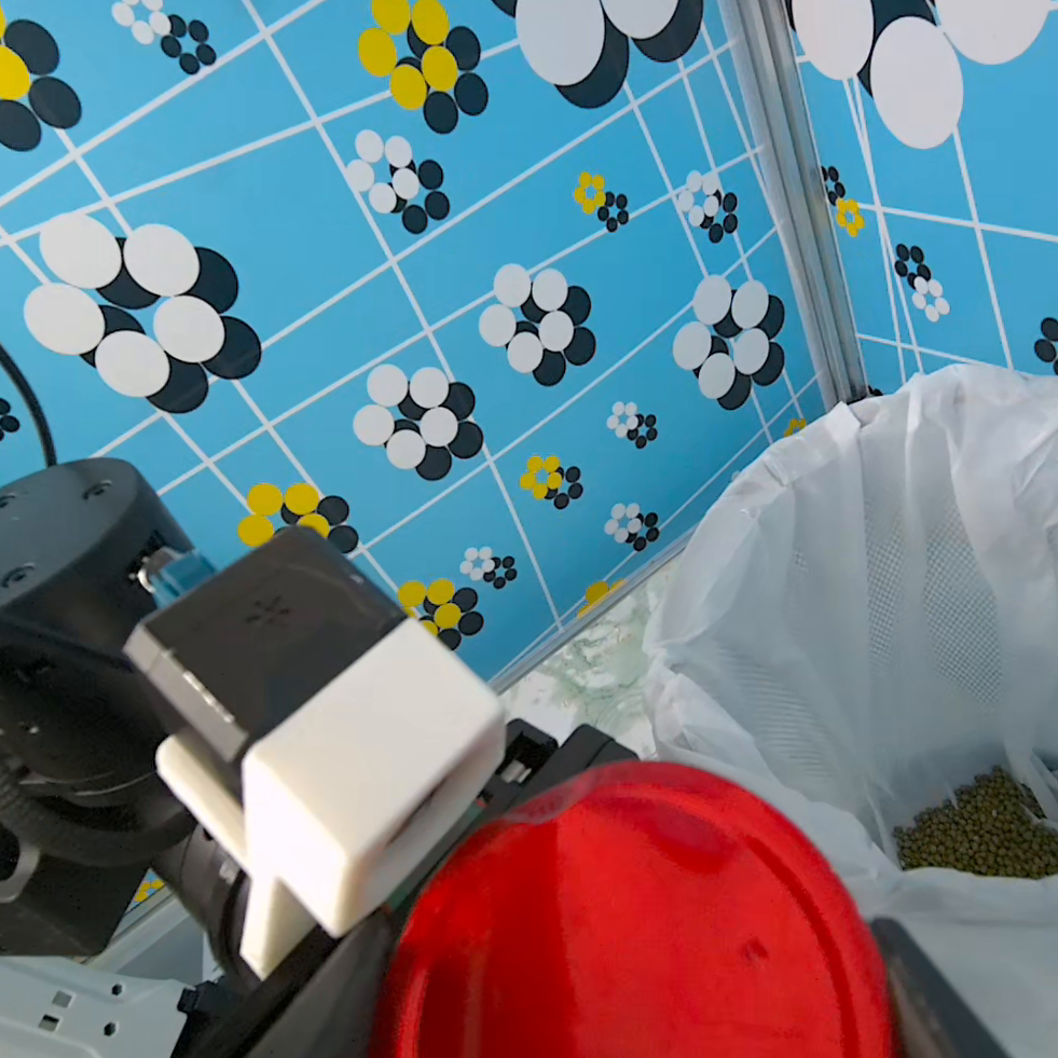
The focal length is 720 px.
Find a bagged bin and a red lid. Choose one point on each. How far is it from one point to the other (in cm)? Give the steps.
Bagged bin: at (1049, 576), depth ≈ 36.0 cm
Red lid: at (632, 1043), depth ≈ 7.2 cm
Difference across the image ≈ 22.1 cm
Depth difference = 36.0 - 7.2 = 28.8 cm
Total distance = √(difference across the image² + depth difference²) = √(22.1² + 28.8²) = 36.3 cm
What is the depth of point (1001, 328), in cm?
61.1
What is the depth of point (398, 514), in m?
0.679
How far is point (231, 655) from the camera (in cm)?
9.5
